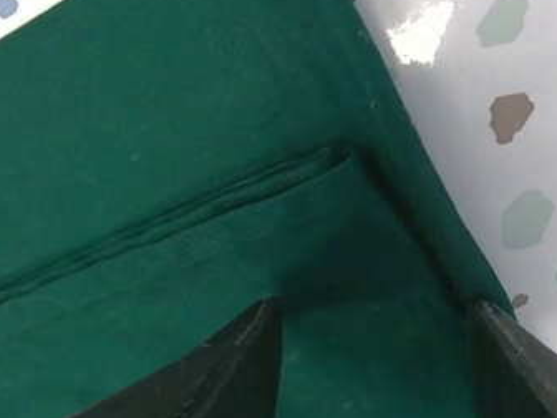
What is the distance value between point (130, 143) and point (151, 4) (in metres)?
0.03

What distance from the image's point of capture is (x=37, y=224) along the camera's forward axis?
172 millimetres

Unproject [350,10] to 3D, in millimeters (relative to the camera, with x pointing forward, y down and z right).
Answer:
(132, -40, 15)

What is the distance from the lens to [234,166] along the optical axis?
0.499ft

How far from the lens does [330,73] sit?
13.8 cm

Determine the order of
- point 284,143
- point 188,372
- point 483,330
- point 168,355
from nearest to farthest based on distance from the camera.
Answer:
point 188,372 < point 483,330 < point 284,143 < point 168,355

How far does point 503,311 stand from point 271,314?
0.05 metres

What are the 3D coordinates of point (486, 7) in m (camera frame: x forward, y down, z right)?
(0.128, -0.040, 0.042)

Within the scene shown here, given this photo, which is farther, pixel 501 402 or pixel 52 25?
pixel 52 25

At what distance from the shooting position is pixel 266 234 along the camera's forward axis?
15.1cm

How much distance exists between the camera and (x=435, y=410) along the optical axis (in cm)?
15.6

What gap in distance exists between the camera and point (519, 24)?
0.416 feet

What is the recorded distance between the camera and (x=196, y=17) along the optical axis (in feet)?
0.47

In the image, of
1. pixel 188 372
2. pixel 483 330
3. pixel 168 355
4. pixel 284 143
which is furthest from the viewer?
pixel 168 355

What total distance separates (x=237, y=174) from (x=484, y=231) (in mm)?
58

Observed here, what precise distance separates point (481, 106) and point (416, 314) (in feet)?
0.16

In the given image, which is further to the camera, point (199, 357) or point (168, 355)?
point (168, 355)

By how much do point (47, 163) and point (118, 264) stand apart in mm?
29

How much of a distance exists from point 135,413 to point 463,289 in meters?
0.08

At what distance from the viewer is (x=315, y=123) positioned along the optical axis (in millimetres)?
143

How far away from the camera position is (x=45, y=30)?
0.15m

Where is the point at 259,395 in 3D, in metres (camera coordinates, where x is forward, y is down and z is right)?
(0.122, 0.035, -0.003)
